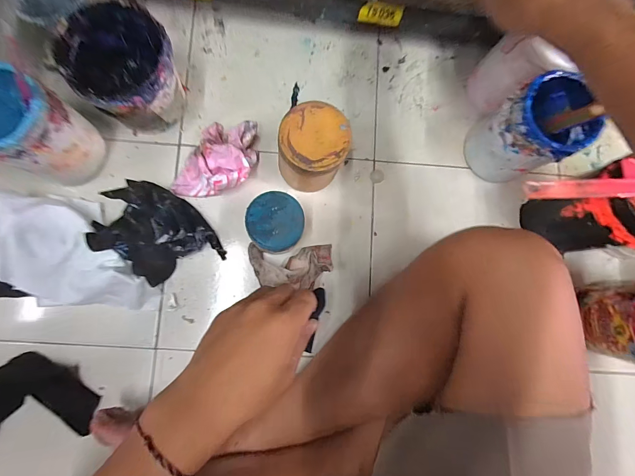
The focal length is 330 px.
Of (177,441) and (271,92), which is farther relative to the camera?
(271,92)

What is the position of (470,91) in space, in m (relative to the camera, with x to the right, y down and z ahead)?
(0.247, -0.239, 0.546)

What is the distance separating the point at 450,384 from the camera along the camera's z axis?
342mm

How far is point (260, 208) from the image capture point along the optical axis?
399mm

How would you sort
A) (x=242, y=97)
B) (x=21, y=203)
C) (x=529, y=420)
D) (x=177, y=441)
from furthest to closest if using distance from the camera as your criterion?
(x=242, y=97) > (x=21, y=203) > (x=529, y=420) > (x=177, y=441)

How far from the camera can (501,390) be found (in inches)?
12.88

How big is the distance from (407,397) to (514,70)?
437mm

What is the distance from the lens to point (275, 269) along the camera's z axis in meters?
0.447

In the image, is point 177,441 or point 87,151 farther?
point 87,151

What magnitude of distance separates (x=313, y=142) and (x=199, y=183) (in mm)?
187

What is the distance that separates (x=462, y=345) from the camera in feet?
1.126

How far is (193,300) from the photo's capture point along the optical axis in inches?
18.36

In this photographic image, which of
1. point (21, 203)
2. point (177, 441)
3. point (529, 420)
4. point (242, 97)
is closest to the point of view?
point (177, 441)

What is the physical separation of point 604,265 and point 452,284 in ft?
1.177

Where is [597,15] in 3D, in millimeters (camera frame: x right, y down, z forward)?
(205, -164, 252)

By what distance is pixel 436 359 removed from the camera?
13.58 inches

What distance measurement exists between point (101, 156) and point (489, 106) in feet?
1.930

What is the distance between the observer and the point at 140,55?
0.465 metres

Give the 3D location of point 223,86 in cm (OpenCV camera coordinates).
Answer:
(-14.9, -23.9, 50.9)

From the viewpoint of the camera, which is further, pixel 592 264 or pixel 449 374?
pixel 592 264

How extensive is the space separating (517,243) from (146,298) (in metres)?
0.456

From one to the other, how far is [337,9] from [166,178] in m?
0.352

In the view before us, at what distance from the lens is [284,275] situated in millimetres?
445
